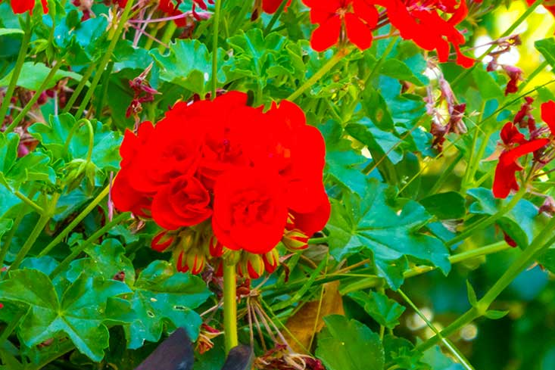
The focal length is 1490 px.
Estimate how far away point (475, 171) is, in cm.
73.1
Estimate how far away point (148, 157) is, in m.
0.562
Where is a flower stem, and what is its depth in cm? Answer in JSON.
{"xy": [509, 273], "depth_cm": 64.5}
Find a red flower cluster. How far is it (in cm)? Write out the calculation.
Location: (226, 181)
Endpoints: (116, 177), (324, 188)
Apparent size = sqrt((324 - 116)^2 + (188 - 177)^2) = 208 px
Actual size: about 7.8 cm
Depth = focal length * actual size / apparent size = 1490 * 7.8 / 208 = 55.9 cm
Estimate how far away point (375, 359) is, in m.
0.656
